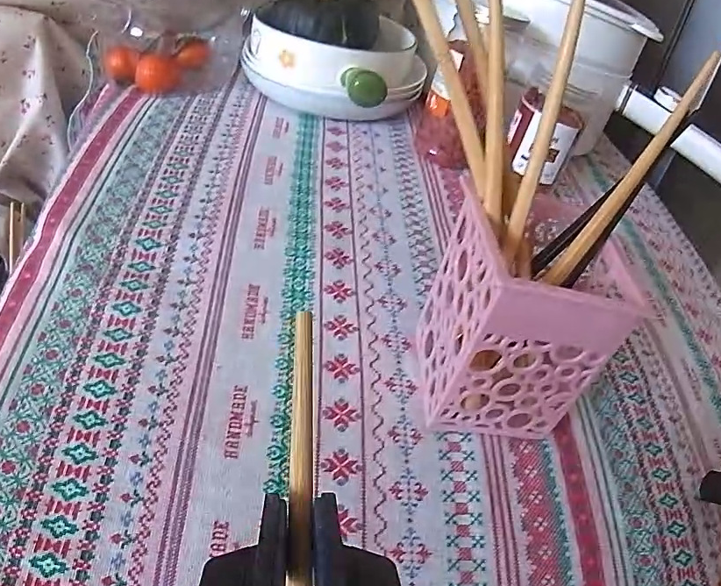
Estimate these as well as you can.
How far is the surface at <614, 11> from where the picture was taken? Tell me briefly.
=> Depth: 40.1 cm.
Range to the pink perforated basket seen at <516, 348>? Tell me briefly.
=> Its depth is about 22.2 cm.
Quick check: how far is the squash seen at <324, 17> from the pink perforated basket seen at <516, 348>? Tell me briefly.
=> About 34.8 cm.
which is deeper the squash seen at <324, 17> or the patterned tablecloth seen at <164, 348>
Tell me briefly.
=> The squash, by depth.
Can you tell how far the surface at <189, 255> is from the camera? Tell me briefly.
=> Close to 31.3 cm.
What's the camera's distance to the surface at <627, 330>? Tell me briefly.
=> Roughly 21.1 cm.
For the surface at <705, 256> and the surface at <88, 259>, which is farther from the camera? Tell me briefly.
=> The surface at <705, 256> is further away.
